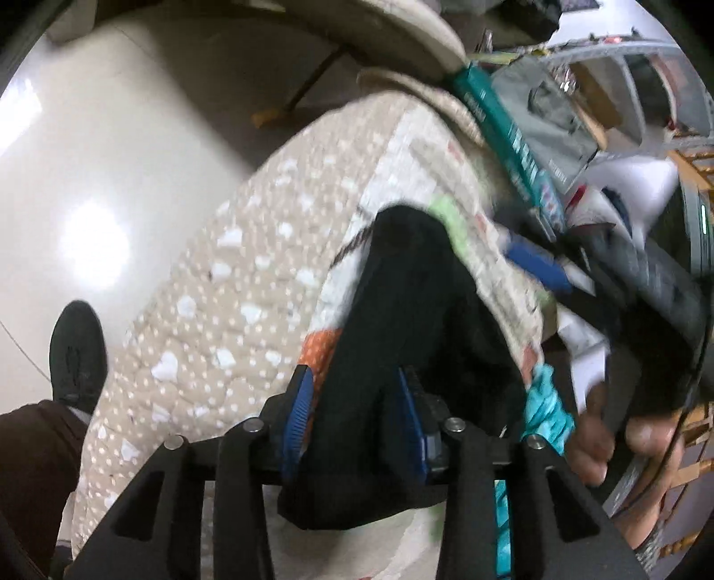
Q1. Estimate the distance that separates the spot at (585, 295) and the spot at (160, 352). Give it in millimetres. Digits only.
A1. 292

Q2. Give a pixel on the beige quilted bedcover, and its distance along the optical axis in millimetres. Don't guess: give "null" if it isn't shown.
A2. (250, 277), 159 mm

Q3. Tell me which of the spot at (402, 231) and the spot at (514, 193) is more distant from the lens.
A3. spot at (514, 193)

